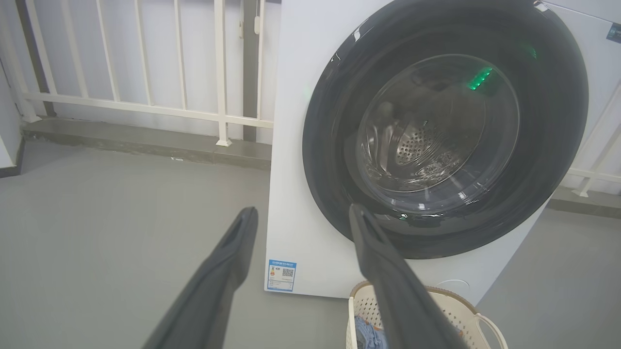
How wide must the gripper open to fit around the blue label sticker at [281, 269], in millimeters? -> roughly 65 mm
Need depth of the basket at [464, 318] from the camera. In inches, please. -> roughly 20.8 in
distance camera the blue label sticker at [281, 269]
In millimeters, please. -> roughly 587 mm
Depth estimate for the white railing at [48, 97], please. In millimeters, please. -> roughly 1287 mm
